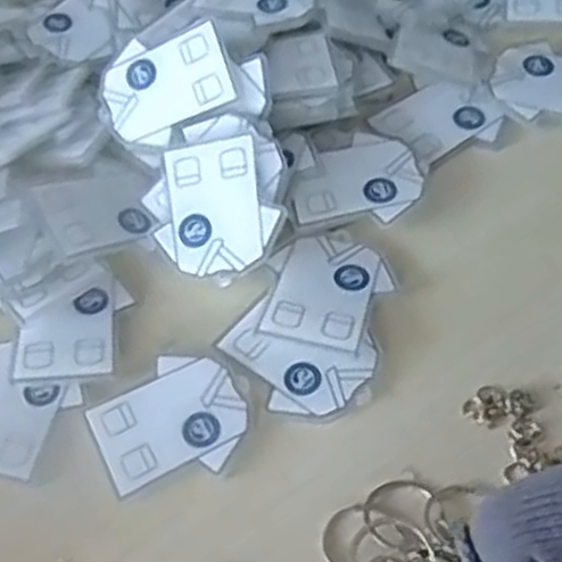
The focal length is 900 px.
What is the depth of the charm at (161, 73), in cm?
34.3
